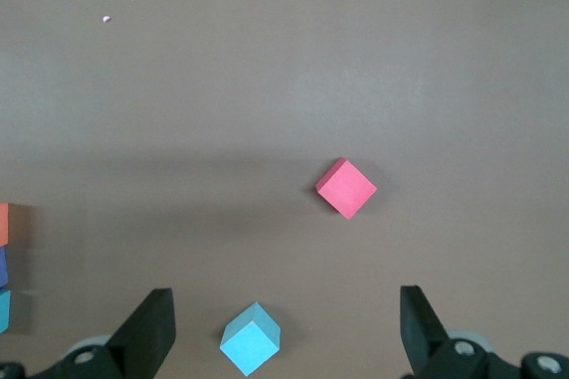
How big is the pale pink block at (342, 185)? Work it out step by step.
Physical size ≈ 6.6 cm
Opposite edges: (328, 172), (363, 204)
Apparent size = √((363 − 328)² + (204 − 172)²) = 47 px
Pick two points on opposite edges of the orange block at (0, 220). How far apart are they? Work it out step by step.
Physical size ≈ 6.2 cm
Opposite edges: (0, 203), (0, 246)
Apparent size = 246 − 203 = 43 px
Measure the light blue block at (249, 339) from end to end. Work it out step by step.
Physical size ≈ 8.1 cm
Opposite edges: (228, 358), (273, 320)
Apparent size = √((273 − 228)² + (358 − 320)²) = 59 px
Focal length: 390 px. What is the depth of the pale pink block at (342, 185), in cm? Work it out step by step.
Distance = focal length × physical size ÷ apparent size = 390 × 6.6 ÷ 47 = 54.8 cm
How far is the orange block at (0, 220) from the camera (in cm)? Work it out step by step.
Distance = focal length × physical size ÷ apparent size = 390 × 6.2 ÷ 43 = 56.2 cm
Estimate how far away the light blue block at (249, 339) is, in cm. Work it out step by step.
Distance = focal length × physical size ÷ apparent size = 390 × 8.1 ÷ 59 = 53.5 cm
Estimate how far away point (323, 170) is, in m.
0.583
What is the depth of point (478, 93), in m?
0.589
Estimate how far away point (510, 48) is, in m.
0.587
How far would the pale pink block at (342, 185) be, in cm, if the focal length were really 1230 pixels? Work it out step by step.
Distance = focal length × physical size ÷ apparent size = 1230 × 6.6 ÷ 47 = 172.7 cm
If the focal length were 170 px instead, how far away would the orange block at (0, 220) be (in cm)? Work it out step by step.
Distance = focal length × physical size ÷ apparent size = 170 × 6.2 ÷ 43 = 24.5 cm
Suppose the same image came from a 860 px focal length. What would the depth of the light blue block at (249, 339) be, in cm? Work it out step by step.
Distance = focal length × physical size ÷ apparent size = 860 × 8.1 ÷ 59 = 118.1 cm
